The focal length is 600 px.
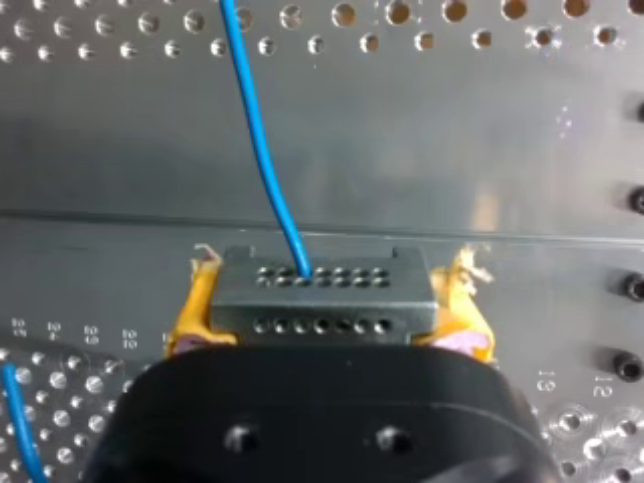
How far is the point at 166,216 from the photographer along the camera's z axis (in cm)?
25.9

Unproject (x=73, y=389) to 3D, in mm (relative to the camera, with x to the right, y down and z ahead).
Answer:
(-120, 71, 290)

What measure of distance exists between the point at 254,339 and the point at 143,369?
0.580ft

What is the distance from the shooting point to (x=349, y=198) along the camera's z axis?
0.777 feet

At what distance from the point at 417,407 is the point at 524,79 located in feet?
0.549

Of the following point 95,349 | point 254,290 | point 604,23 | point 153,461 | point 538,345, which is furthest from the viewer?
point 95,349

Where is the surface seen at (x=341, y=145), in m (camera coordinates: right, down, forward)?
(0.007, -0.037, 0.234)

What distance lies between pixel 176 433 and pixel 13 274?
0.815 feet

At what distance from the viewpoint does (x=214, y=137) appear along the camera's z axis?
24.6cm

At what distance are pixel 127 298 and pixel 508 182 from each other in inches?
6.72

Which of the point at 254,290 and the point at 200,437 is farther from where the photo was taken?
the point at 254,290

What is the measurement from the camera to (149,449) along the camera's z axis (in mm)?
71

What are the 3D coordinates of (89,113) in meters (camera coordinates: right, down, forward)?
(-0.099, -0.055, 0.259)

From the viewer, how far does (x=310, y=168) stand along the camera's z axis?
0.238 metres

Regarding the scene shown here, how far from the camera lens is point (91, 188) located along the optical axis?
0.266 m

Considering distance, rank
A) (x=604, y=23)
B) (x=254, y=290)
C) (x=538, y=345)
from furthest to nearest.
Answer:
1. (x=538, y=345)
2. (x=604, y=23)
3. (x=254, y=290)

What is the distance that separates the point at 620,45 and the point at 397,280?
0.139m

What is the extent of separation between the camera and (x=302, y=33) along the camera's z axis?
22.9cm

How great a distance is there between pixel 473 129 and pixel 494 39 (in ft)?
0.103

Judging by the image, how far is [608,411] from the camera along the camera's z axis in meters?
0.227

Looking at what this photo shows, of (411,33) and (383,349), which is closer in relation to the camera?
(383,349)

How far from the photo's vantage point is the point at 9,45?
0.262 metres

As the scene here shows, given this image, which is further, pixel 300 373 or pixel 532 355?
pixel 532 355
